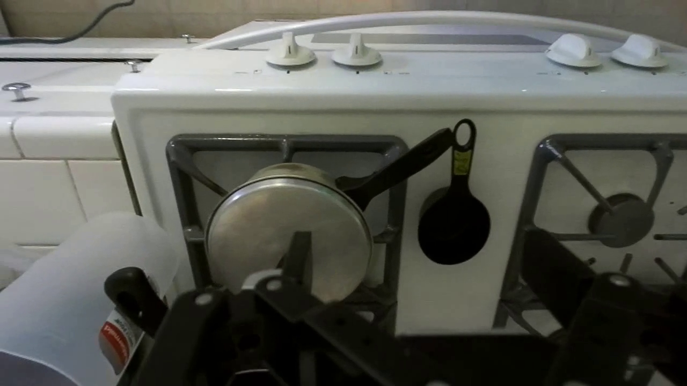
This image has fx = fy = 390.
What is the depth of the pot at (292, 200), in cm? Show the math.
Actual span ≈ 12.2 cm
Edges: (324, 171), (350, 292)
Apparent span = sqrt((350 - 324)^2 + (292 - 171)^2) = 124 px
Depth = focal length * actual span / apparent span = 390 * 12.2 / 124 = 38.4 cm
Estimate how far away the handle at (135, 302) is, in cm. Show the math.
Actual span ≈ 3.2 cm
Edges: (122, 313), (152, 288)
Apparent span = sqrt((152 - 122)^2 + (313 - 288)^2) = 39 px
Depth = focal length * actual span / apparent span = 390 * 3.2 / 39 = 32.0 cm
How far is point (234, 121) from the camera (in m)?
0.41
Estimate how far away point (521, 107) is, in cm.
39.8
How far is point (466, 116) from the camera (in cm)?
40.1
